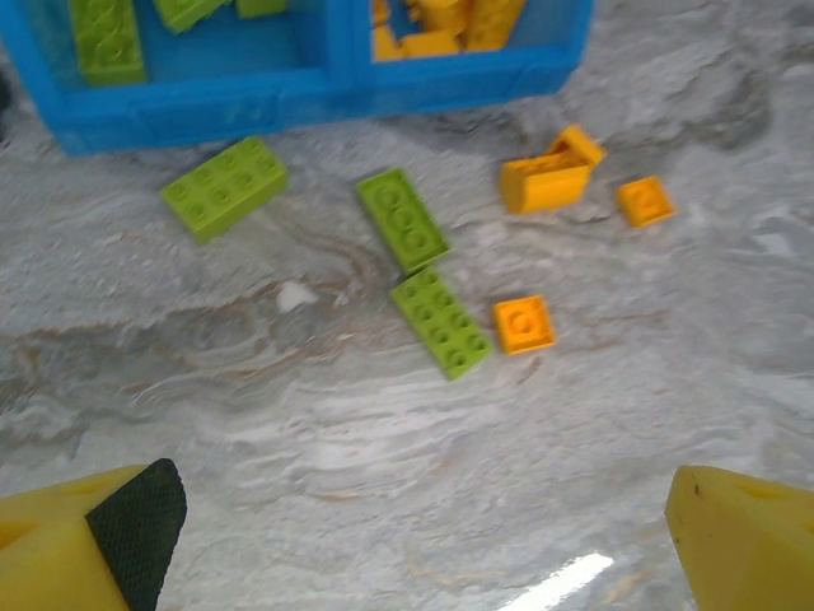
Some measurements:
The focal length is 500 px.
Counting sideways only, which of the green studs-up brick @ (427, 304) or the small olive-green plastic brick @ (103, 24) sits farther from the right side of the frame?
the small olive-green plastic brick
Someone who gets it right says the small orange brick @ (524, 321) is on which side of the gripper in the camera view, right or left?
right
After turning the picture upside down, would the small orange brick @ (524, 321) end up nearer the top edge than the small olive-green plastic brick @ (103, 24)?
yes
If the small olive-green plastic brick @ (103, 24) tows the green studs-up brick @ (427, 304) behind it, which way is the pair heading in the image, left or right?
left
